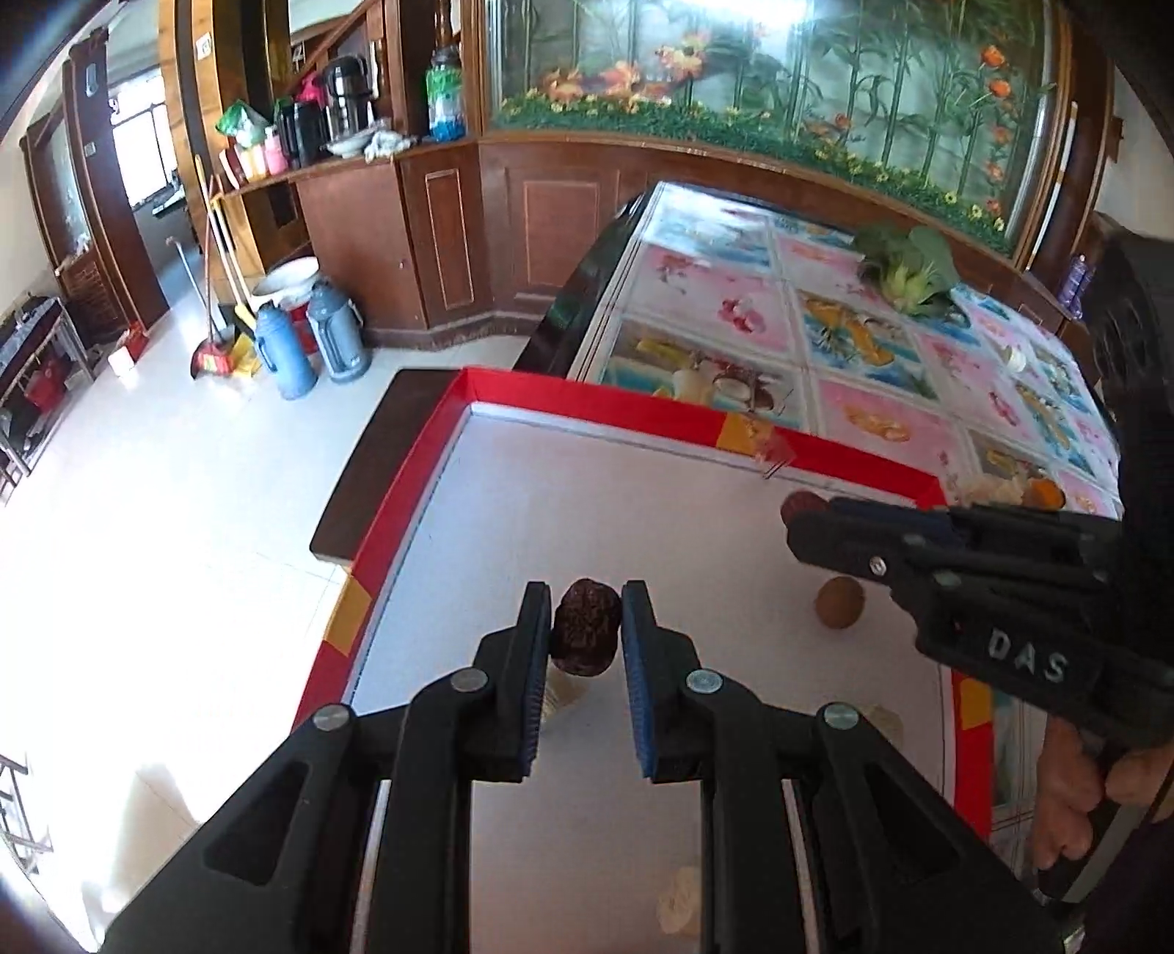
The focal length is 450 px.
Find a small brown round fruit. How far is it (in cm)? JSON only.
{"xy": [841, 597], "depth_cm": 15.3}
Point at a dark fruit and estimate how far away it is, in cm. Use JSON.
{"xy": [585, 637], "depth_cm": 11.0}
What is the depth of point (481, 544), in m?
0.176
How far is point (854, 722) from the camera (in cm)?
6.0
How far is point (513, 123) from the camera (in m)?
0.979
